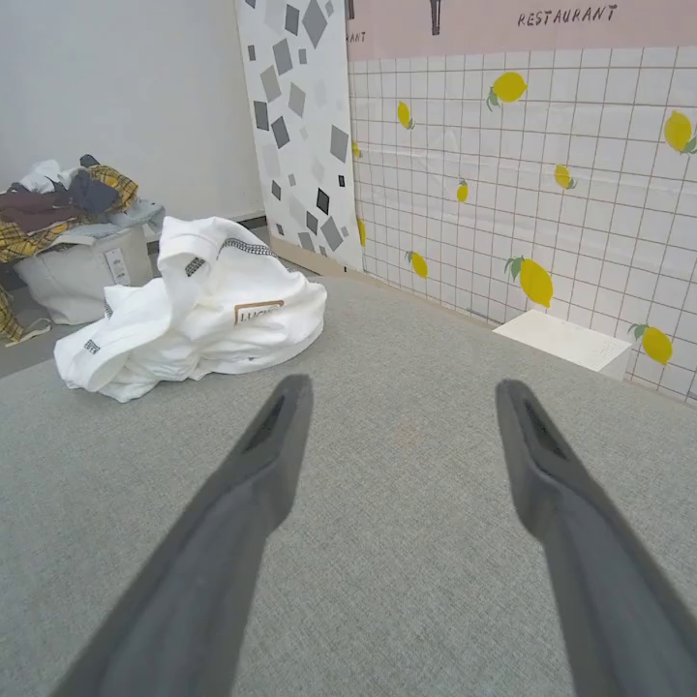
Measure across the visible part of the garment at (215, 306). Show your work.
Real size ≈ 16.8 cm
Endpoints: (138, 396), (267, 247)
Apparent size = √((267 - 138)² + (396 - 247)²) = 197 px
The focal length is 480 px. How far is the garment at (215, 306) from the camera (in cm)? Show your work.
Distance = focal length · real size / apparent size = 480 · 16.8 / 197 = 40.9 cm
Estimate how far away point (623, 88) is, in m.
0.747
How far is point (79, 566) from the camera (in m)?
0.266
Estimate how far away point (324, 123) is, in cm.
131.2
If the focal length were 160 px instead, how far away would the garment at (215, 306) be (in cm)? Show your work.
Distance = focal length · real size / apparent size = 160 · 16.8 / 197 = 13.6 cm
